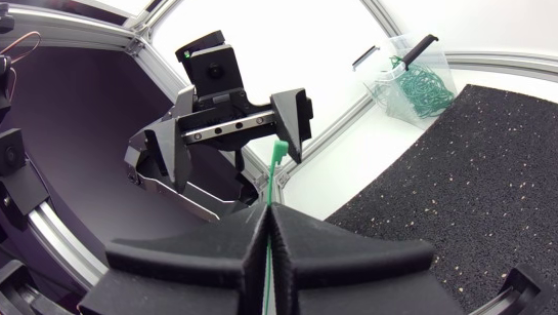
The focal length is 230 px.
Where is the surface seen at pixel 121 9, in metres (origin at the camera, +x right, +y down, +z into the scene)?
(-0.490, -0.453, 0.490)

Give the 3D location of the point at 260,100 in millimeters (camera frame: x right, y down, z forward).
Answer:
(-64, -199, 793)

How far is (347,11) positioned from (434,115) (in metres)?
0.51

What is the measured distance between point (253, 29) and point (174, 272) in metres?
0.81

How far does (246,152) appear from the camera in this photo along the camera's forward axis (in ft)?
2.66

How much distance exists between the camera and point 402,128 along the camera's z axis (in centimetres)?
54.1

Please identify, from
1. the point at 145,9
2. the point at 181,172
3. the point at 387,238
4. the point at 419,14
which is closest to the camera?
the point at 181,172

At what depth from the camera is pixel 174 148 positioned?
164 millimetres

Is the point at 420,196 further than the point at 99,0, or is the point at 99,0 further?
the point at 99,0

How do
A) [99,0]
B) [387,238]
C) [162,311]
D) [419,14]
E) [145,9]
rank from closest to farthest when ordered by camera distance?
[162,311] → [387,238] → [99,0] → [419,14] → [145,9]

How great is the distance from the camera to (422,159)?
40.0 cm

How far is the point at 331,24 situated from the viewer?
70.9cm

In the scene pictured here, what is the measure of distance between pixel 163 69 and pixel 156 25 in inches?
7.26

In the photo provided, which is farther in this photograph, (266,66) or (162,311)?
(266,66)

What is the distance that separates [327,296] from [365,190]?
18.62 inches

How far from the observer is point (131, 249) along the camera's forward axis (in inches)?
1.50

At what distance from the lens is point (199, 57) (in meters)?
0.20

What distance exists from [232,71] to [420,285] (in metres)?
0.22

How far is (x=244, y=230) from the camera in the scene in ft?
0.21

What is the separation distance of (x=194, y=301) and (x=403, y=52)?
2.355 feet

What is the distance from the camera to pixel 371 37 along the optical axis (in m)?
0.73

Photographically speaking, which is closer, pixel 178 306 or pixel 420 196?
pixel 178 306

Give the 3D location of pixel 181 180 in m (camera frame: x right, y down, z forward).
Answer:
(-0.070, 0.017, 0.158)
